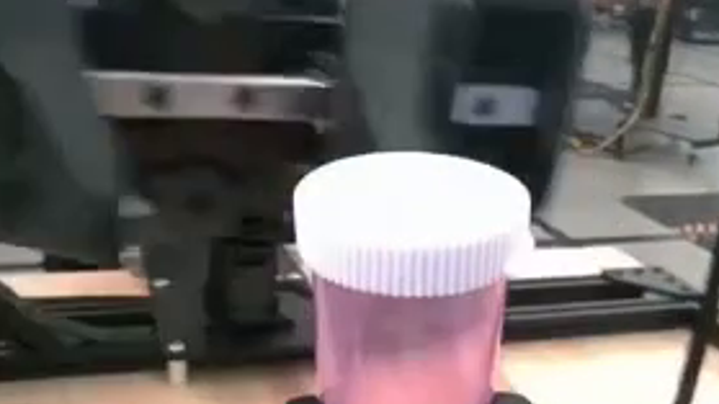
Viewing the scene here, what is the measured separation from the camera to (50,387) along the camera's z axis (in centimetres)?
52.5

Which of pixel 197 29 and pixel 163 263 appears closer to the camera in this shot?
pixel 197 29

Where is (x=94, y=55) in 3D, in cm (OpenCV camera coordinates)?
(-6.1, -3.3, 19.2)

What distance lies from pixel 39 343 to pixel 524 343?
35.6 centimetres

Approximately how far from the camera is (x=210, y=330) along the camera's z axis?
1.848 feet

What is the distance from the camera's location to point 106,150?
0.13 m

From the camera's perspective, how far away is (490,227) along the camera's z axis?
8.6 cm

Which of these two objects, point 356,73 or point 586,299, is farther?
point 586,299

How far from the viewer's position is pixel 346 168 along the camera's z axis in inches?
3.95

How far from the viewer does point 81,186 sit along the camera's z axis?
0.430 ft

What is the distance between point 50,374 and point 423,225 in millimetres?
512

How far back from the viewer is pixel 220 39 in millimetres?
198

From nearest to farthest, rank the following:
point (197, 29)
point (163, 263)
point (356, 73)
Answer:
point (356, 73), point (197, 29), point (163, 263)

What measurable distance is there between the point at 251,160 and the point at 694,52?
5209mm

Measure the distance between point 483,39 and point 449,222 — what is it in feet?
0.43

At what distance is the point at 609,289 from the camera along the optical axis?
715 mm

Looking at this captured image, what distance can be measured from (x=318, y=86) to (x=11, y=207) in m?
0.07

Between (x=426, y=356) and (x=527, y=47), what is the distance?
0.14m

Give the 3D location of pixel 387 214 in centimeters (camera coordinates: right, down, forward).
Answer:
(0.3, 0.2, 8.9)

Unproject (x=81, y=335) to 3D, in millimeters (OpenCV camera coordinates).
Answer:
(-188, 90, 546)

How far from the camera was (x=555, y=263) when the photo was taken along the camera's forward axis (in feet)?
2.54

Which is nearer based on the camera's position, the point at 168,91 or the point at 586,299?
the point at 168,91

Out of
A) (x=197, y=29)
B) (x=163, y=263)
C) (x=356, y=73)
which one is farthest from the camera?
(x=163, y=263)
